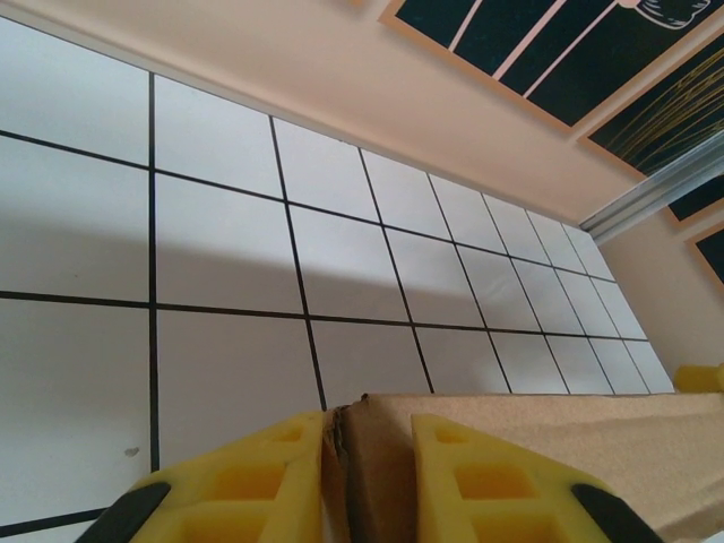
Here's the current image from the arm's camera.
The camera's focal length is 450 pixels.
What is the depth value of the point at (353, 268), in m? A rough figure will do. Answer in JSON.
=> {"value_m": 0.36}
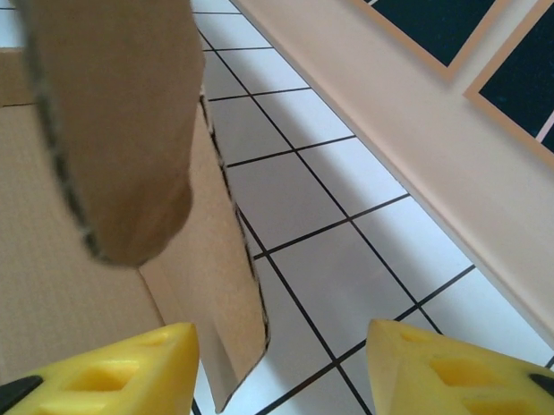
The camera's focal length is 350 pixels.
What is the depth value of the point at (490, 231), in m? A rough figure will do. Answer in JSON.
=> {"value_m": 0.37}
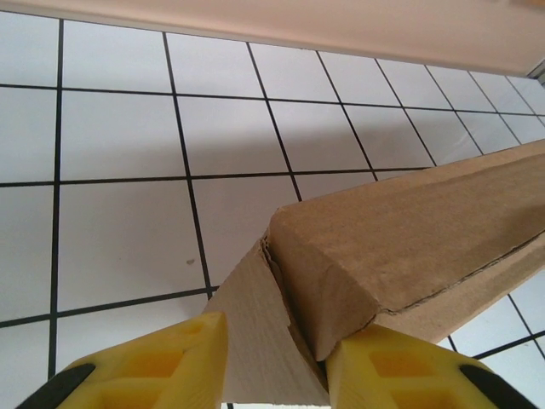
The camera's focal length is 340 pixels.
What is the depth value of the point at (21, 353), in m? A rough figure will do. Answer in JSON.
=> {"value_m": 0.20}
